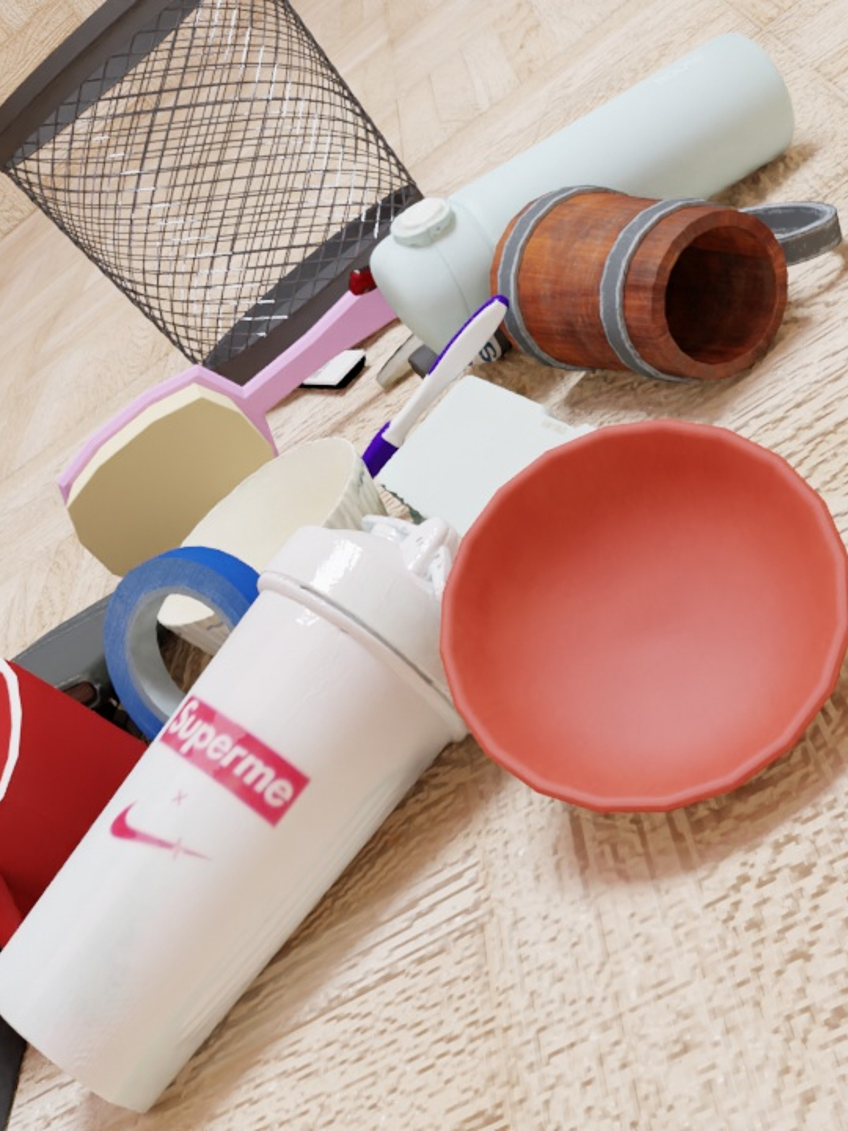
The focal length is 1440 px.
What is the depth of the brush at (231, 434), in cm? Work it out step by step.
Edge pixels: (90, 553), (371, 291)
Real span across the view ≈ 21.7 cm
Apparent span = sqrt((371 - 90)^2 + (553 - 291)^2) = 384 px
Depth = focal length * real span / apparent span = 1440 * 21.7 / 384 = 81.4 cm
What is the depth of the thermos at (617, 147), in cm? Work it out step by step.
Edge pixels: (384, 300), (783, 77)
Real span across the view ≈ 21.8 cm
Apparent span = sqrt((783 - 384)^2 + (300 - 77)^2) = 457 px
Depth = focal length * real span / apparent span = 1440 * 21.8 / 457 = 68.7 cm
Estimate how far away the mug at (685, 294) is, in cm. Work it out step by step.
Edge pixels: (510, 221), (834, 246)
Real span across the view ≈ 13.9 cm
Apparent span = sqrt((834 - 510)^2 + (246 - 221)^2) = 325 px
Depth = focal length * real span / apparent span = 1440 * 13.9 / 325 = 61.6 cm
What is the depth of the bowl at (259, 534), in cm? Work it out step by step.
Edge pixels: (159, 622), (359, 455)
Real span across the view ≈ 11.7 cm
Apparent span = sqrt((359 - 159)^2 + (622 - 455)^2) = 261 px
Depth = focal length * real span / apparent span = 1440 * 11.7 / 261 = 64.6 cm
